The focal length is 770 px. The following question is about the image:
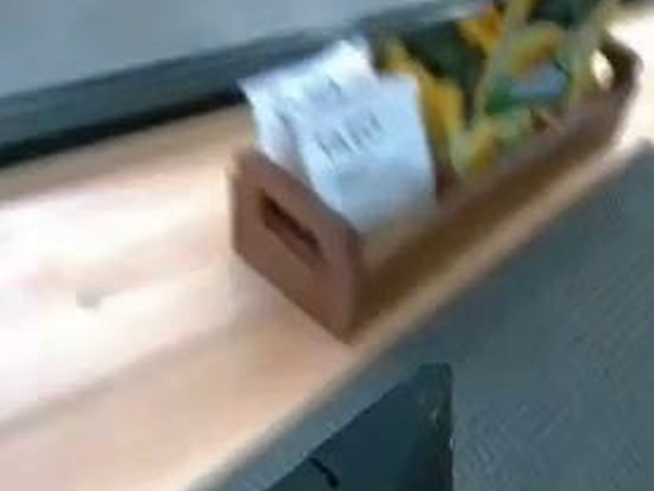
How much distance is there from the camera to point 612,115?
449 millimetres

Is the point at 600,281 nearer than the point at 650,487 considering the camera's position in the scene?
No

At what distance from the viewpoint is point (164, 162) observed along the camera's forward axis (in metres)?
0.429

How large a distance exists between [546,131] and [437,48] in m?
0.075

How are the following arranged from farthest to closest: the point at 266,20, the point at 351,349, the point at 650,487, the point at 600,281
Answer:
the point at 266,20, the point at 600,281, the point at 351,349, the point at 650,487

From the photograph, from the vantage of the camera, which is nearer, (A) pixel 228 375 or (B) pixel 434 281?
(A) pixel 228 375

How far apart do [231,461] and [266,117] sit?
140mm

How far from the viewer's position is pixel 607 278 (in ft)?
1.296

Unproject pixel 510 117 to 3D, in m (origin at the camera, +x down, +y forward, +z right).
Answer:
(-0.066, 0.389, 0.095)

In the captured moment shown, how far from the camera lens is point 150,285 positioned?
37.2 cm

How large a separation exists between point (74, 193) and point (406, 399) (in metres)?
0.344

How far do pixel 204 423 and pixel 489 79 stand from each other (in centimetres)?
21.1

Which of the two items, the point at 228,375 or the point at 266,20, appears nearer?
the point at 228,375

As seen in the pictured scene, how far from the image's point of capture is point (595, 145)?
1.501 ft

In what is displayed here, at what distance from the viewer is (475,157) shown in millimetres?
378

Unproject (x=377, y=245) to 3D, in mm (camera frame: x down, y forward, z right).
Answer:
(0, 336, 23)

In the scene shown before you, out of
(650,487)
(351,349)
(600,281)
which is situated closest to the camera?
(650,487)

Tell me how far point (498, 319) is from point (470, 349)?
25 mm

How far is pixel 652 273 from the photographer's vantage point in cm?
40.0

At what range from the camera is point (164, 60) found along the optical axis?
6.529 ft

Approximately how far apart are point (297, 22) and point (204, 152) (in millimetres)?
1822

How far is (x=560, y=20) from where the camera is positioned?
399 mm

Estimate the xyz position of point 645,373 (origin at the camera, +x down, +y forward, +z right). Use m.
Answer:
(0.063, 0.353, 0.155)
